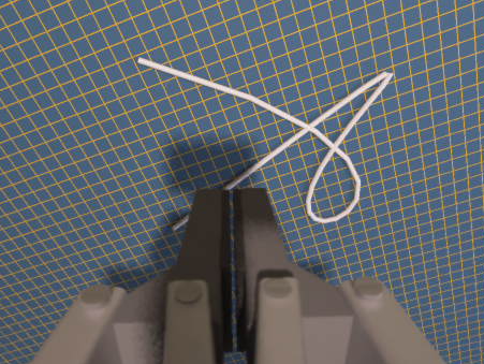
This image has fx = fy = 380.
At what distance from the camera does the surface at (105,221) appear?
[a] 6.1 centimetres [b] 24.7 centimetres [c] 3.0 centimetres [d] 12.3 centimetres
b
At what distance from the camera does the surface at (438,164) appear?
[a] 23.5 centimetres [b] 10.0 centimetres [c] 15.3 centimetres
a
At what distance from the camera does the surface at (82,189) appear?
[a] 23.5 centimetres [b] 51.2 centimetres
a
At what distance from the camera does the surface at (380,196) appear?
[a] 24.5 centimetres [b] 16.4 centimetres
a
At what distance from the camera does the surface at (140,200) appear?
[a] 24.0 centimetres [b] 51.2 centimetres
a
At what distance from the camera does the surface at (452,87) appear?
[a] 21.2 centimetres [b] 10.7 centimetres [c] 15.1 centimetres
a
